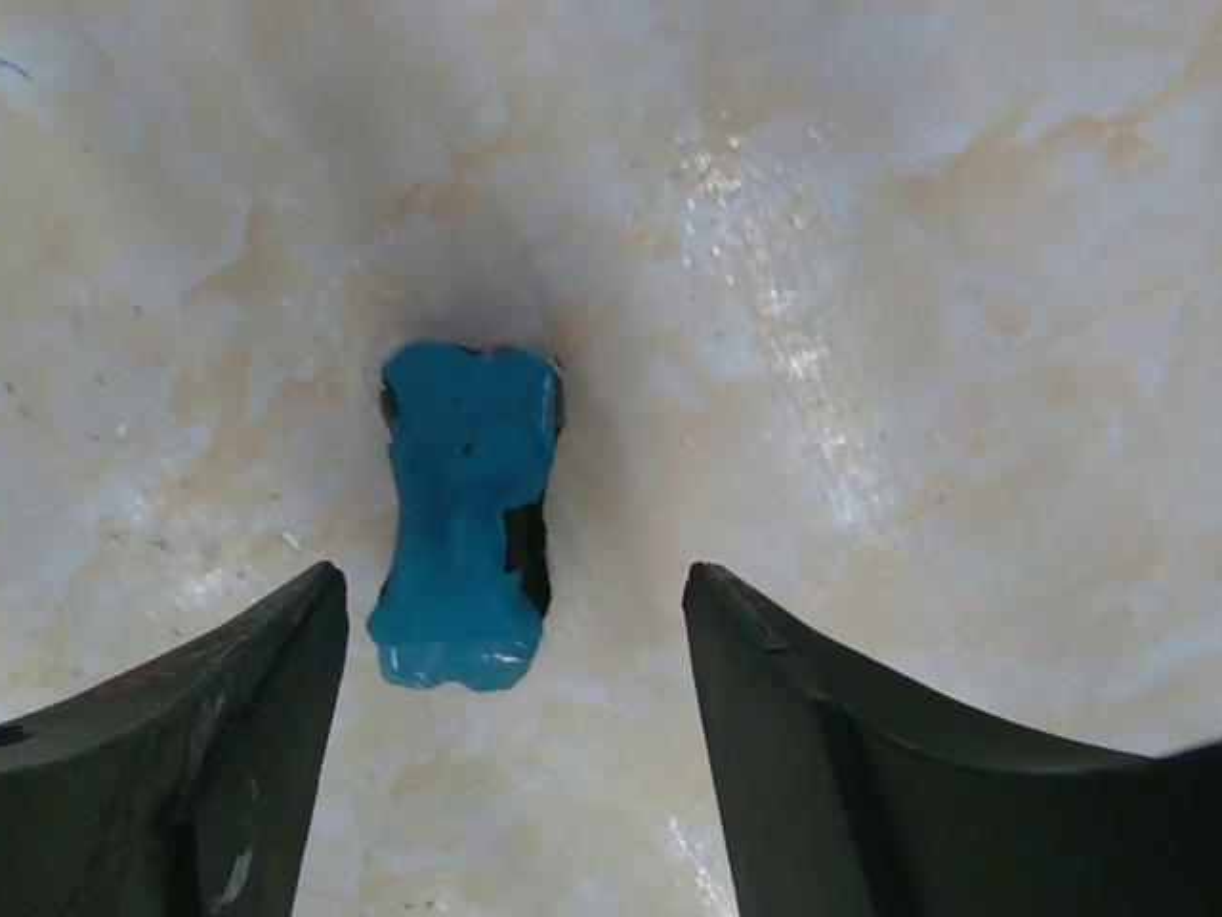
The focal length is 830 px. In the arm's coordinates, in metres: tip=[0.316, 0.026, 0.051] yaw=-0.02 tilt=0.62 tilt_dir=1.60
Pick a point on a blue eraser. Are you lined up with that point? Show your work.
Blue eraser: at (472, 402)
Where the gripper would land if it went straight down: (525, 543)
Gap right in the image ≈ -0.011 m
Gap up in the image ≈ 0.028 m
Image right, in the arm's axes = (cos(yaw), sin(yaw)) = (cos(-0.02), sin(-0.02)) = (1.000, -0.020)
Image up, in the arm's axes = (-sin(yaw), cos(yaw)) = (0.020, 1.000)
Move = gap right * image right + gap up * image up = -0.011 * (1.000, -0.020) + 0.028 * (0.020, 1.000) = (-0.010, 0.028) m
New position = tip + move = (0.316, 0.026) + (-0.010, 0.028) = (0.306, 0.054) m
Distance to move = sqrt((-0.010)^2 + 0.028^2) = 0.030 m
Lined up (within 0.02 m)? 0.030 >= 0.02, so no
